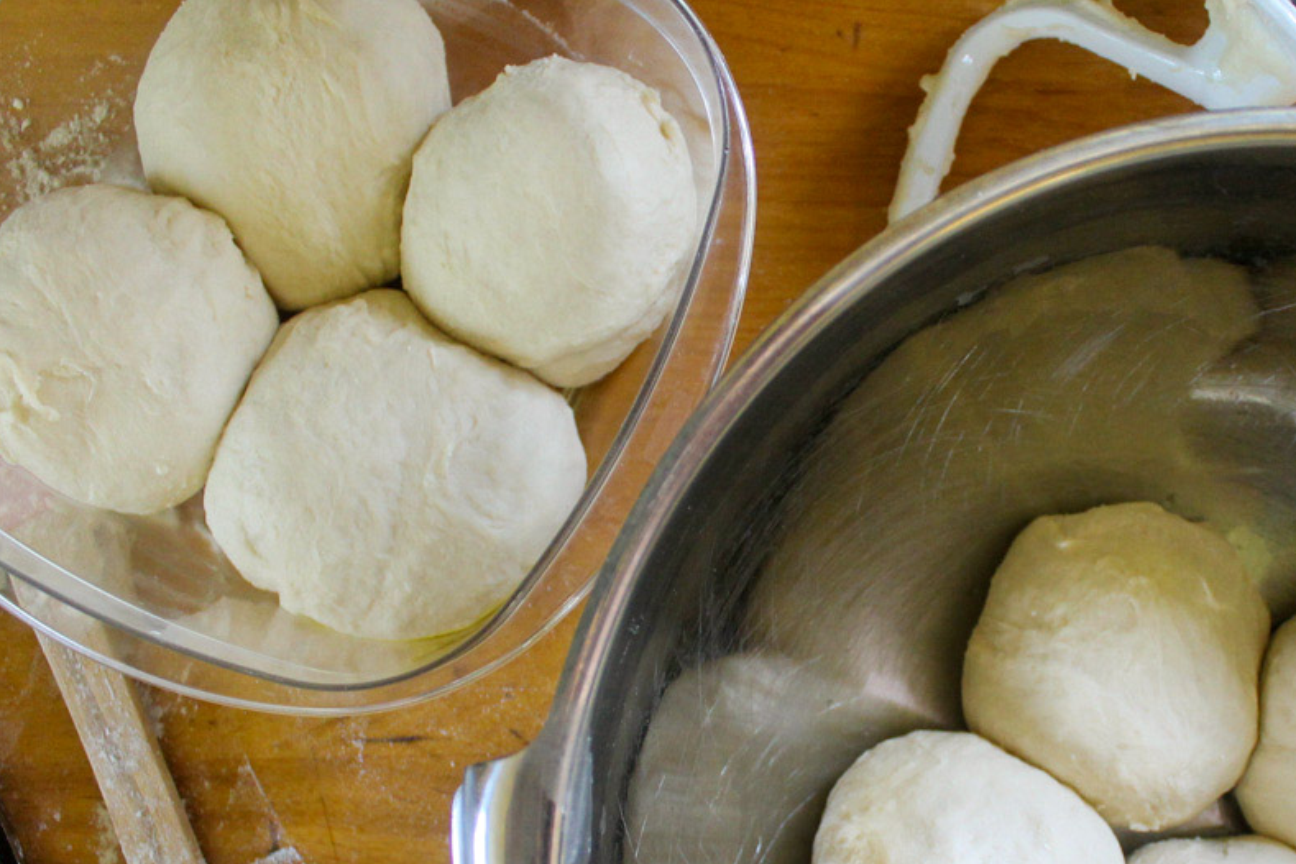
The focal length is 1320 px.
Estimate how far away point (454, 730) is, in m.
0.341
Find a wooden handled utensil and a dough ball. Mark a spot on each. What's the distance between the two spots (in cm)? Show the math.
Wooden handled utensil: at (151, 830), depth ≈ 34.2 cm
Dough ball: at (391, 473), depth ≈ 28.8 cm
Offset in the image plane ≈ 11.9 cm
Depth offset = 34.2 − 28.8 = 5.4 cm
Total distance = √(offset in the image plane² + depth offset²) = √(11.9² + 5.4²) = 13.1 cm
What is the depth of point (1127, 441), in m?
0.321
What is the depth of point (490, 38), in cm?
32.5
